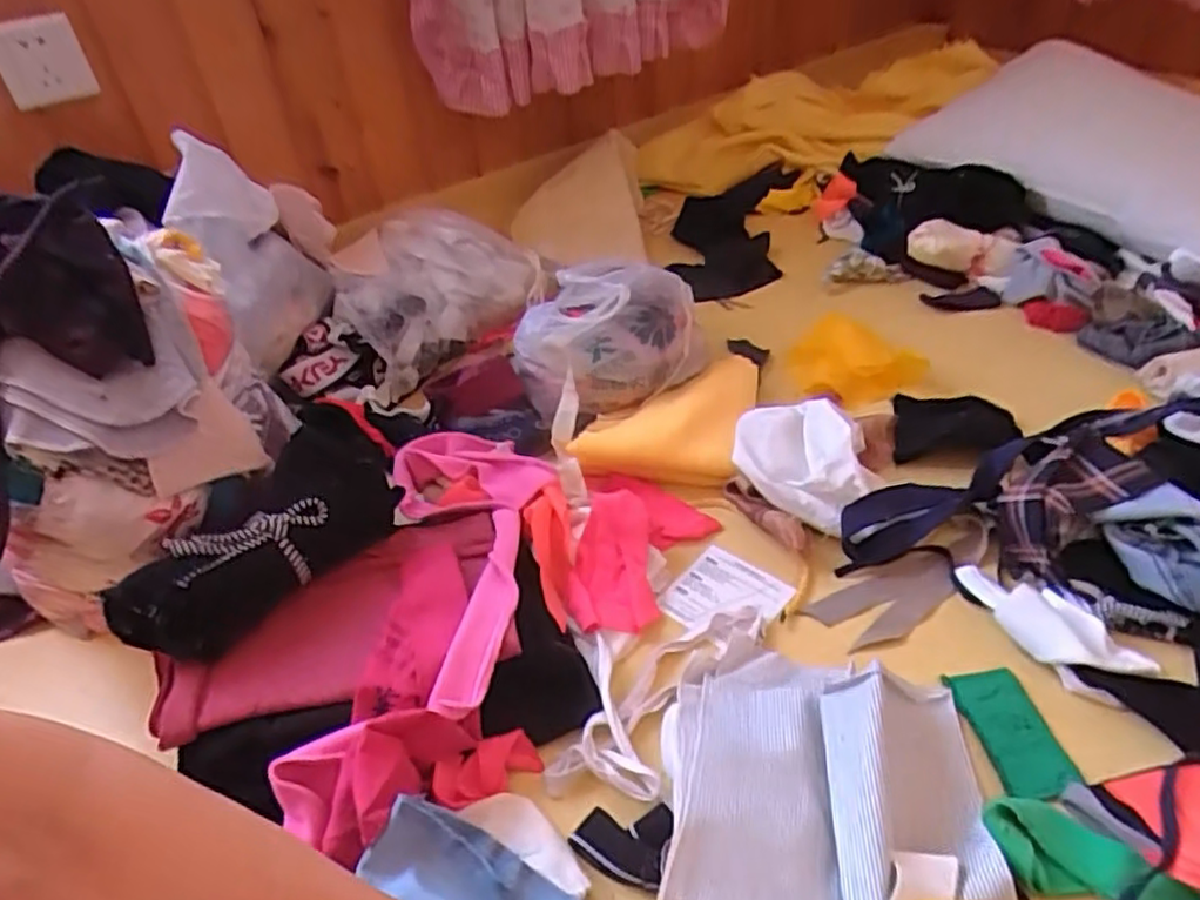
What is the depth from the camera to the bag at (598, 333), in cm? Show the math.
Edge pixels: (512, 349), (706, 349)
True span across the line of sight ≈ 22.7 cm
Span in pixels = 706 − 512 = 194 px
Focal length ≈ 800 px
Depth = focal length × true span / span in pixels = 800 × 22.7 / 194 = 93.6 cm
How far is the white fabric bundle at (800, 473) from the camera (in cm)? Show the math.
Edge pixels: (731, 450), (891, 449)
True span across the line of sight ≈ 16.2 cm
Span in pixels = √((891 − 731)² + (450 − 449)²) = 160 px
Depth = focal length × true span / span in pixels = 800 × 16.2 / 160 = 81.0 cm
